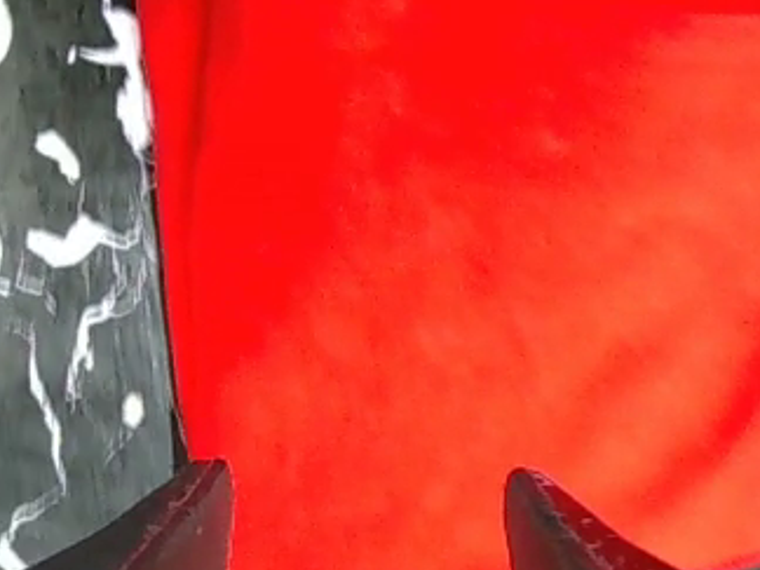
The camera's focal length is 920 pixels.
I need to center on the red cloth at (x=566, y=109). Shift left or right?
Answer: Right, as far as I can tell.
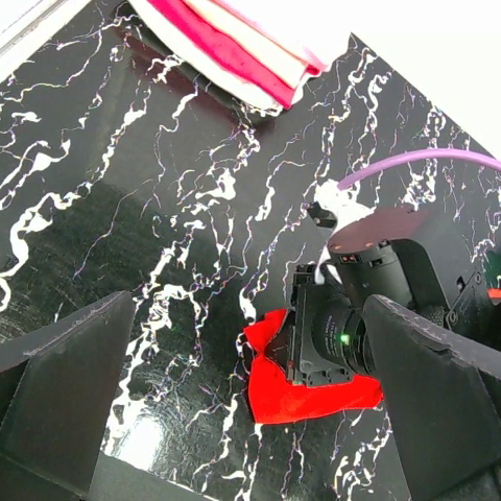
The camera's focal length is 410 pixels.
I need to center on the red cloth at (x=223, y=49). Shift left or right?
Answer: Left, as far as I can tell.
